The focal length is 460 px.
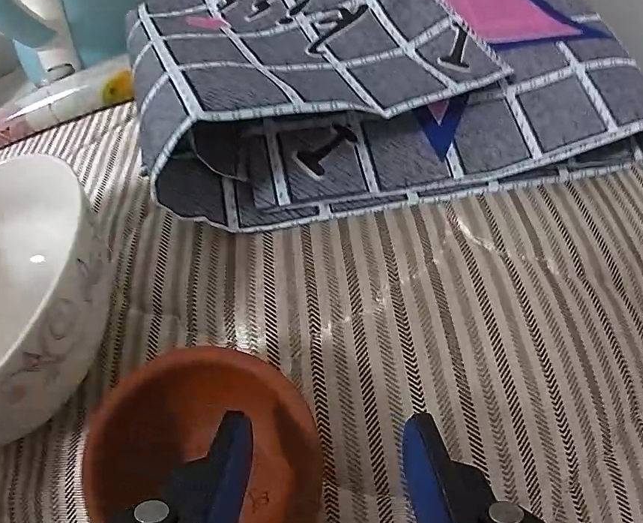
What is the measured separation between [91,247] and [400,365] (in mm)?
111

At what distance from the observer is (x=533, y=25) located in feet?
0.675

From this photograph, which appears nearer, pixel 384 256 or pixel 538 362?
pixel 538 362

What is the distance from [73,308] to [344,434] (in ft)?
0.311

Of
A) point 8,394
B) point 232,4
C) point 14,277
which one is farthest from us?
point 232,4

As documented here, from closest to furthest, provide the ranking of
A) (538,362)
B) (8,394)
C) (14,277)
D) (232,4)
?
1. (8,394)
2. (538,362)
3. (14,277)
4. (232,4)

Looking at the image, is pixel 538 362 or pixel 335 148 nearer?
pixel 538 362

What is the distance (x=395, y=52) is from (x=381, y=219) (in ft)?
0.300

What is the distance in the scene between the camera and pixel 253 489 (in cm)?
12.3

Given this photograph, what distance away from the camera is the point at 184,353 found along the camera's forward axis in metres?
0.132

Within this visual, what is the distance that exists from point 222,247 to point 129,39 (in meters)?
0.143

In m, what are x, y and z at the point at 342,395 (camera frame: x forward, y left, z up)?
(0.150, -0.007, -0.045)

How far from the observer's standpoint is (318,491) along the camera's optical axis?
0.107m

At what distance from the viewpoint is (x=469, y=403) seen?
0.143 metres

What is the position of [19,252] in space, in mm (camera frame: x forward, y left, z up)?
(174, 134, 7)

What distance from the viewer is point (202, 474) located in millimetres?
84

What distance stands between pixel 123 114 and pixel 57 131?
58 mm

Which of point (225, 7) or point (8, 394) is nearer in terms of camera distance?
point (8, 394)

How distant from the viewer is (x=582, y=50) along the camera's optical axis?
19.2 cm

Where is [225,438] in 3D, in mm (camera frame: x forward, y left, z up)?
(98, 22, -40)

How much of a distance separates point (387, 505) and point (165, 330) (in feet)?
0.346

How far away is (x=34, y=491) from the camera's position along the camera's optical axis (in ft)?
0.443

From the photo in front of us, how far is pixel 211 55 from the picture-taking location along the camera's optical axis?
189 millimetres
